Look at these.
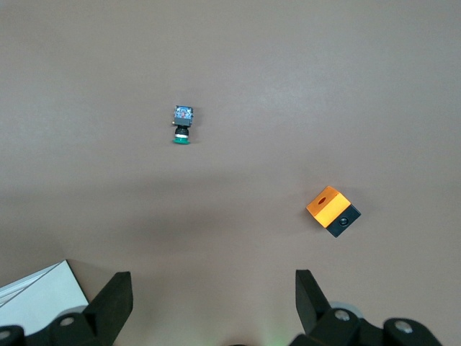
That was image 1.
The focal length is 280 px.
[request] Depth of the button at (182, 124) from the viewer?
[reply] 58.8 cm
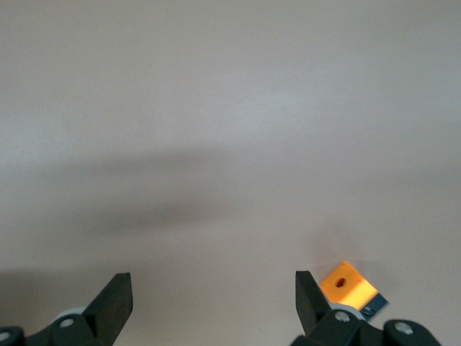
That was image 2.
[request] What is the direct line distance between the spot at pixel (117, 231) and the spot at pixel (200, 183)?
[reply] 17.4 cm
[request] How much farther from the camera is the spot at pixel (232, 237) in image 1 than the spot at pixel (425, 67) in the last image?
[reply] 16.3 cm
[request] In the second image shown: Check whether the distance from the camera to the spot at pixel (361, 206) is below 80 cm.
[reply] yes
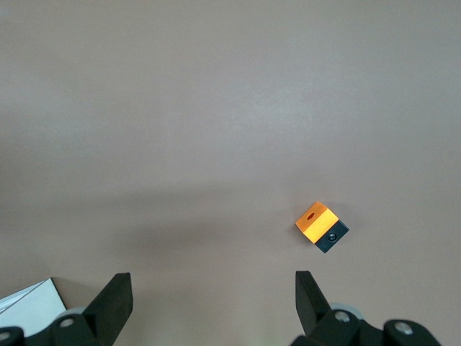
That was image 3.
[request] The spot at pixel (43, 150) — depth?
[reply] 61.9 cm
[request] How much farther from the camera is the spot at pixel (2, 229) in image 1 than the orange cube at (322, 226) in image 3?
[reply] 10.6 cm
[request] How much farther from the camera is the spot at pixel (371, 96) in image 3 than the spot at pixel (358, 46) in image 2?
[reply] 12.6 cm
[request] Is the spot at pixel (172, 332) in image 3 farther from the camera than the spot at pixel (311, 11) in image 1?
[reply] yes
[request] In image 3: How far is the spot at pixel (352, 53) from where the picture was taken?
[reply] 59.0 cm
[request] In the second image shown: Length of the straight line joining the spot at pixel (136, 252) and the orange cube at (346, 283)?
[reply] 37.8 cm
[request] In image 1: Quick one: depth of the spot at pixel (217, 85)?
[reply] 59.5 cm
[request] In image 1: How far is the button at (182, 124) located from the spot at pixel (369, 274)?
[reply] 55.3 cm
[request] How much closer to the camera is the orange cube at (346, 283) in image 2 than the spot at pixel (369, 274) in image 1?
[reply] 16.5 cm
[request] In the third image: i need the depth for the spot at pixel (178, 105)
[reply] 60.6 cm
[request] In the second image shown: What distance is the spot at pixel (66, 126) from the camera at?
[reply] 46.8 cm
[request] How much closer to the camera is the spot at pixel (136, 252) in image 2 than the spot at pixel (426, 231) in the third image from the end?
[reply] 12.3 cm
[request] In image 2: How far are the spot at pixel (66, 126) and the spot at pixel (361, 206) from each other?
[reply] 54.2 cm
